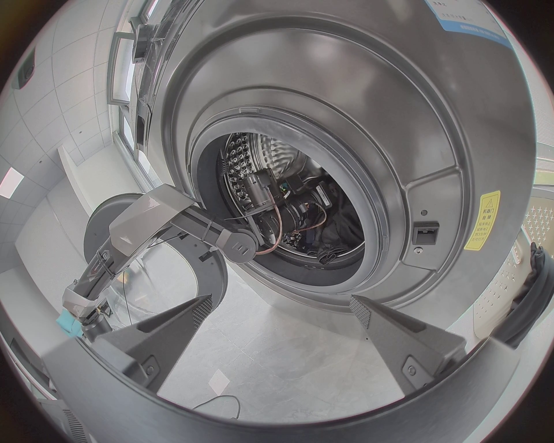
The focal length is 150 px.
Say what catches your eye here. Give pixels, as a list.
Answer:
- thin dark cable (227, 396)
- framed window (130, 139)

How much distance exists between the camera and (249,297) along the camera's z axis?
713 millimetres

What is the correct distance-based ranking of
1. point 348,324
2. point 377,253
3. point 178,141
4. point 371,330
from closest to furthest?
1. point 371,330
2. point 377,253
3. point 178,141
4. point 348,324

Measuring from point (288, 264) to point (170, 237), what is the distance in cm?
28.3

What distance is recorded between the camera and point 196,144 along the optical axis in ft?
0.544

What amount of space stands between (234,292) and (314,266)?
0.651 metres

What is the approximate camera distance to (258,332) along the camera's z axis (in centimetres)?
53.4

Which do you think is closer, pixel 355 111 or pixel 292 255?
pixel 355 111

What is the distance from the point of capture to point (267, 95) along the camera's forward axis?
94mm

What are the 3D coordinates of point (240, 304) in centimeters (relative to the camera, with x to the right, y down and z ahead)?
(-18.9, 43.2, 69.7)

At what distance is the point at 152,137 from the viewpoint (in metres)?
0.208

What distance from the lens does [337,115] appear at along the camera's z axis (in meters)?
0.083

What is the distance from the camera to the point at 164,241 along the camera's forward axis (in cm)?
29.2

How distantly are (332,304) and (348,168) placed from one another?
0.287 metres

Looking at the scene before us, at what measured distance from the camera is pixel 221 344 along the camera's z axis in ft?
1.768

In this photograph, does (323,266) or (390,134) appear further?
(323,266)

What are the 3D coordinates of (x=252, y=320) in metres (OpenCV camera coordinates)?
(-0.111, 0.448, 0.596)

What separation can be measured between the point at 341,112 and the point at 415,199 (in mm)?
82
